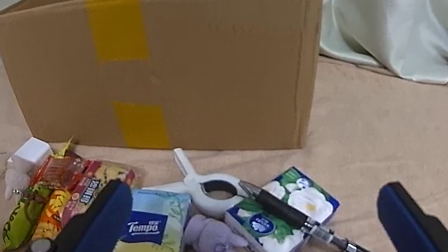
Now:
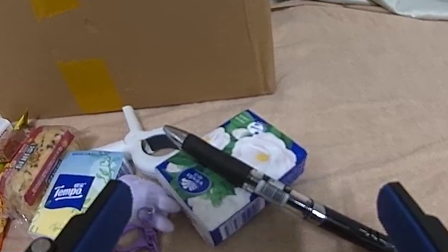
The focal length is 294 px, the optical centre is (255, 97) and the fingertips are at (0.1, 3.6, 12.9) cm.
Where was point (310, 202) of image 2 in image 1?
[345, 241]
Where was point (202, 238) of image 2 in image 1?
out of view
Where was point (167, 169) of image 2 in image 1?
[238, 213]
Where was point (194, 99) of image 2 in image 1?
[236, 147]
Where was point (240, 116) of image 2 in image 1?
[289, 172]
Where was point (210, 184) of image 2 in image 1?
[274, 226]
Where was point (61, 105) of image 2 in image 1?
[106, 137]
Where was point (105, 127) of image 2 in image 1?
[152, 163]
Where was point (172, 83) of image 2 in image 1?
[221, 133]
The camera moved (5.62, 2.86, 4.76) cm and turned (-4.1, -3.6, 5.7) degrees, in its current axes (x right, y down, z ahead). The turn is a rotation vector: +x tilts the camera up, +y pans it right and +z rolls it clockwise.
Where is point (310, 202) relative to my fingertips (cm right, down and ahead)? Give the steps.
Match in image 1: (345, 241)
Lens distortion: too large to triangulate
Depth ≈ 13.4 cm
Right of the camera ≈ 2.7 cm
Down from the camera ≈ 5.1 cm
From the fingertips = (right, down, depth) − fingertips = (2.7, 5.1, 13.4) − (0.1, 3.6, 12.9) = (2.6, 1.5, 0.5) cm
Is that point where the fingertips would close? maybe
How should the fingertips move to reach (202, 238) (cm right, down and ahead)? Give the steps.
Match in image 1: out of view, so can't triangulate
Depth ≈ 14.6 cm
Right of the camera ≈ -2.9 cm
Down from the camera ≈ 7.8 cm
From the fingertips = (right, down, depth) − fingertips = (-2.9, 7.8, 14.6) − (0.1, 3.6, 12.9) = (-3.0, 4.2, 1.7) cm
Is that point where the fingertips would close? no
